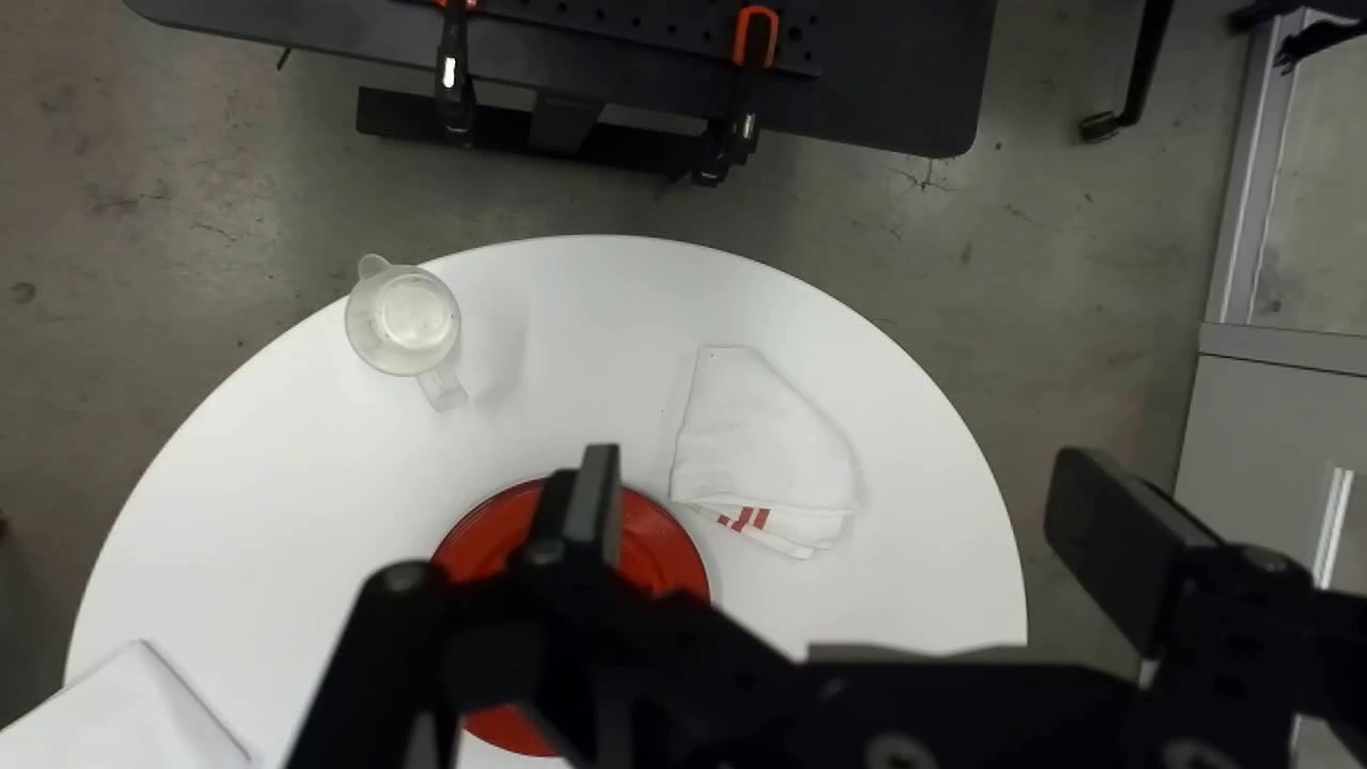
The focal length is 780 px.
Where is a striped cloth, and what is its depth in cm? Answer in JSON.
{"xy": [763, 438], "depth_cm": 74.5}
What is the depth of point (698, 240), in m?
1.512
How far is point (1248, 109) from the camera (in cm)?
169.0
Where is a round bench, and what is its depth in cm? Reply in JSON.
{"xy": [599, 303], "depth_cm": 69.8}
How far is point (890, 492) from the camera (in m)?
0.782
